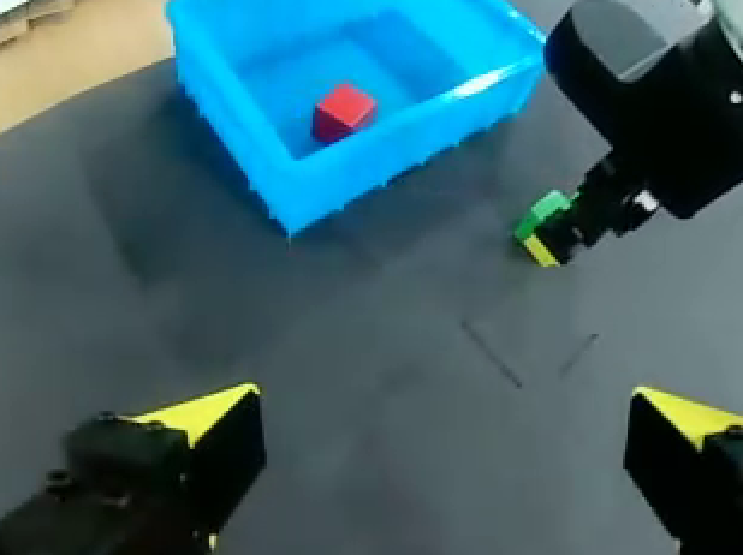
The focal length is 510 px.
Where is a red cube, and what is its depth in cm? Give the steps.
Position in the image: (345, 111)
Edge pixels: (316, 138), (362, 92)
Apparent size = √((362 - 316)² + (138 - 92)²) = 65 px
Actual size ≈ 4.2 cm
Depth = focal length × actual size / apparent size = 510 × 4.2 / 65 = 33.0 cm
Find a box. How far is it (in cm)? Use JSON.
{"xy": [352, 66], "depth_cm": 37.6}
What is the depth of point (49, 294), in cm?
21.8
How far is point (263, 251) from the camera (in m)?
0.28
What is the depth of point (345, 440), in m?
0.23
